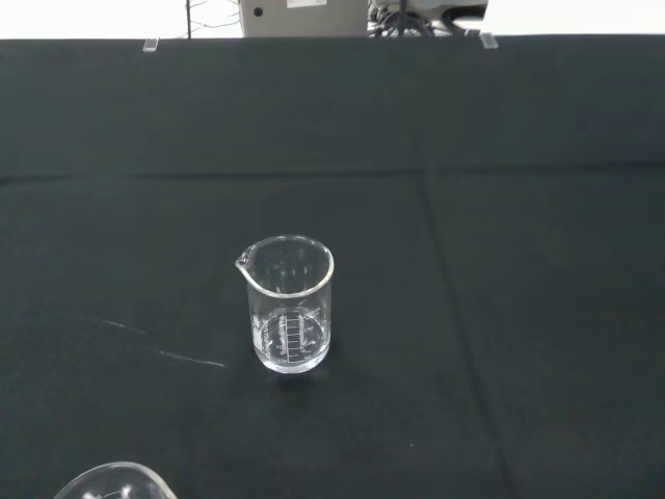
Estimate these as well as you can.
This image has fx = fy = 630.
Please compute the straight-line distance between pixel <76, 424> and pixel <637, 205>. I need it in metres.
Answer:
Approximately 0.581 metres.
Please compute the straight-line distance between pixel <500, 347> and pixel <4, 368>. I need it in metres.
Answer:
Approximately 0.409 metres.
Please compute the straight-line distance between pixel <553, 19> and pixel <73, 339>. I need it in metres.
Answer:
Approximately 1.500 metres.
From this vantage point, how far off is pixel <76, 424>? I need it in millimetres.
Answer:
Estimated at 483 millimetres.
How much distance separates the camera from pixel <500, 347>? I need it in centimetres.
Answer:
Its depth is about 54.2 centimetres.
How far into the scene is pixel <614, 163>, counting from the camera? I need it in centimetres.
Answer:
The camera is 73.5 centimetres from pixel <614, 163>.
